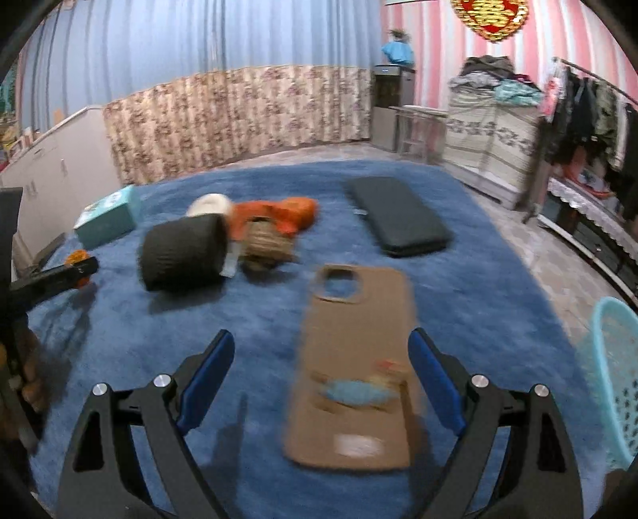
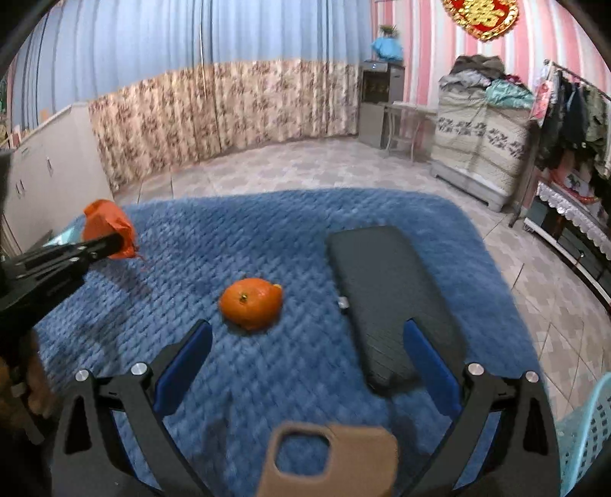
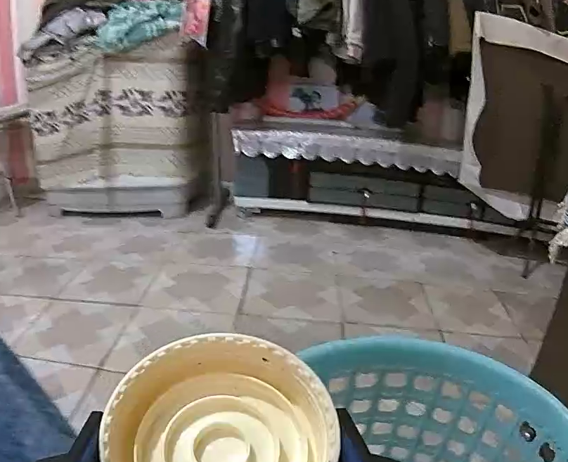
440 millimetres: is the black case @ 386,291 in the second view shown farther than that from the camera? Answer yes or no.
No.

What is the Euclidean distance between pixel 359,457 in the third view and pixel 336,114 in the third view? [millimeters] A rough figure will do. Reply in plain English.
2204 millimetres

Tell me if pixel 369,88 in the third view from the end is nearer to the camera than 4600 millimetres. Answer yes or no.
Yes.

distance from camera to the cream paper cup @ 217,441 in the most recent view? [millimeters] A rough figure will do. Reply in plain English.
Somewhere near 98 millimetres.

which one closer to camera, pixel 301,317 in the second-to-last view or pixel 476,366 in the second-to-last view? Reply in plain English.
pixel 476,366 in the second-to-last view

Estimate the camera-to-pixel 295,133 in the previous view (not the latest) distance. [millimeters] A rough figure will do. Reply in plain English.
Close to 2389 millimetres.

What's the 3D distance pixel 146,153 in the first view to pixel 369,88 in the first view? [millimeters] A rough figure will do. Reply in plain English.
Just about 2495 millimetres.

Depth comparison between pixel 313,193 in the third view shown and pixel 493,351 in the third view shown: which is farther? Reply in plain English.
Pixel 313,193 in the third view shown, I'd say.

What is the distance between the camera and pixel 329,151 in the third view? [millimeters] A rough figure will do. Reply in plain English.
It's about 1914 millimetres away.

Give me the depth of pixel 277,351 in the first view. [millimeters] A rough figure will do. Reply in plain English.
The depth is 154 millimetres.

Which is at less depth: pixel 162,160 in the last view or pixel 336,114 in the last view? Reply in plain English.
It looks like pixel 162,160 in the last view is nearer.

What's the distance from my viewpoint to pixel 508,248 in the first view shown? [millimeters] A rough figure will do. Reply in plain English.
Its depth is about 230 millimetres.

